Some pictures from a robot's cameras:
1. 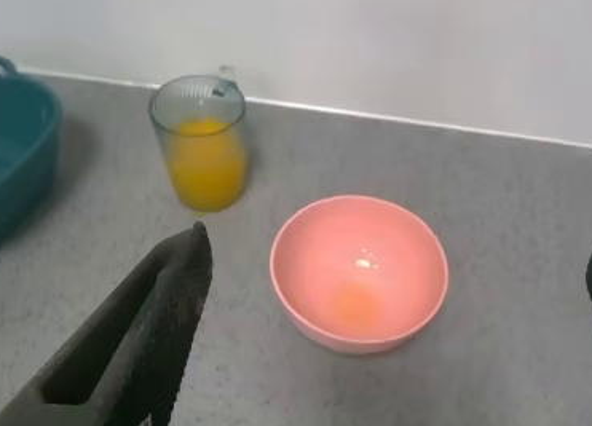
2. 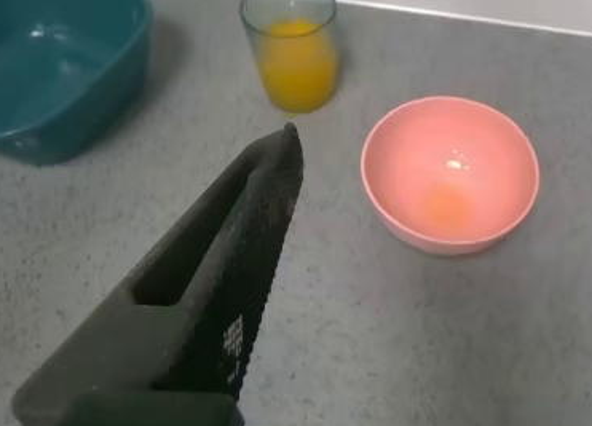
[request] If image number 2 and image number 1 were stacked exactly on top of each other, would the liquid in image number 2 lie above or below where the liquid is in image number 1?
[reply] Above
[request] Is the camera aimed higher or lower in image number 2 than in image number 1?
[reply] Lower
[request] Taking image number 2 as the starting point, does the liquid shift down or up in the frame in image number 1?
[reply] Down
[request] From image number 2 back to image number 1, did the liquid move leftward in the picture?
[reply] Yes
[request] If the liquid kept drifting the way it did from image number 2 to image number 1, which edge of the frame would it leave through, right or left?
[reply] Left
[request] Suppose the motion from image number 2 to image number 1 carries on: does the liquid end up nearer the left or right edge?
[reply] Left
